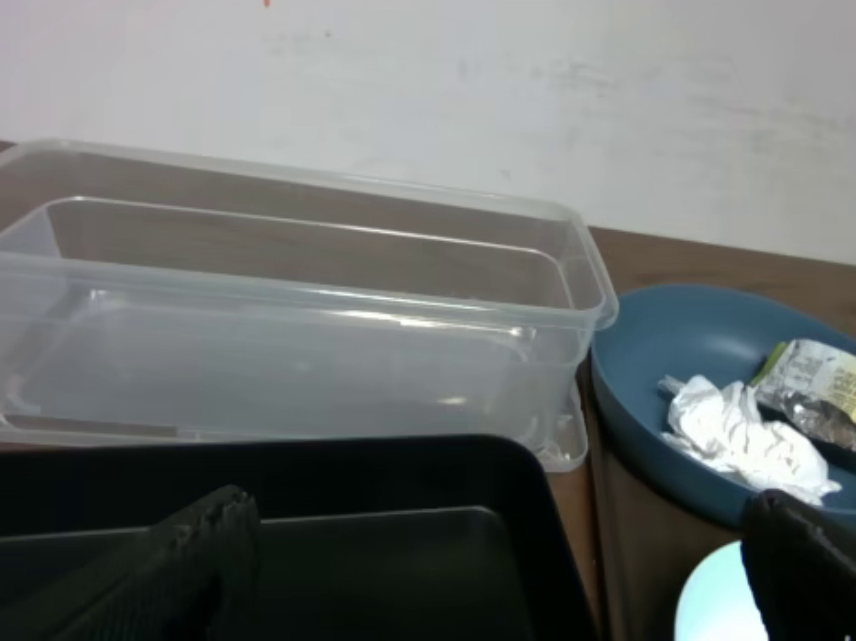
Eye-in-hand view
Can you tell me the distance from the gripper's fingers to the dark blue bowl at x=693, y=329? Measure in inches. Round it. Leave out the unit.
14

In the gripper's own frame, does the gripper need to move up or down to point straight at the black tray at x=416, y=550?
down

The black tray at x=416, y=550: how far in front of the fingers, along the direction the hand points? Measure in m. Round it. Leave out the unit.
0.12

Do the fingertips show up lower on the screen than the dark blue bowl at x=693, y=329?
yes

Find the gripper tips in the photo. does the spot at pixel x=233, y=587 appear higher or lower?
lower

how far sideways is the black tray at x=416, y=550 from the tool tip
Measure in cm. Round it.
left 4

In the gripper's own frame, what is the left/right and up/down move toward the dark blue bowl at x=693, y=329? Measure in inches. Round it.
right 5 / down 5

